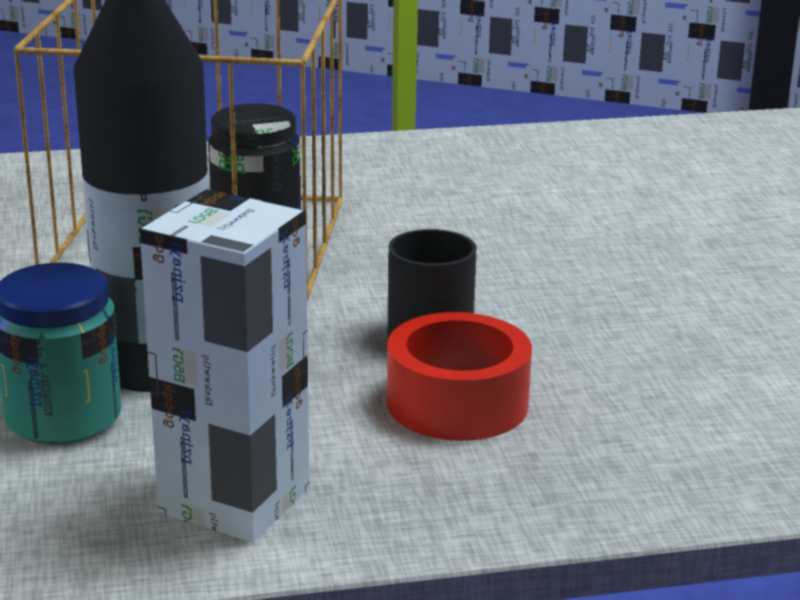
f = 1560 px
Question: Next, the distance between the spot at pixel <163, 354> and the mug at <429, 281>. In mm, please. Leave out the unit.
Answer: 279

Question: How far off is the box at <228, 360> from the jar at <58, 353>? In mm, please. Leave out the unit.
Answer: 170

Question: Any idea how far the spot at pixel <506, 398> is from the spot at pixel <140, 339>? In mm, please. Leave out the unit.
Answer: 265

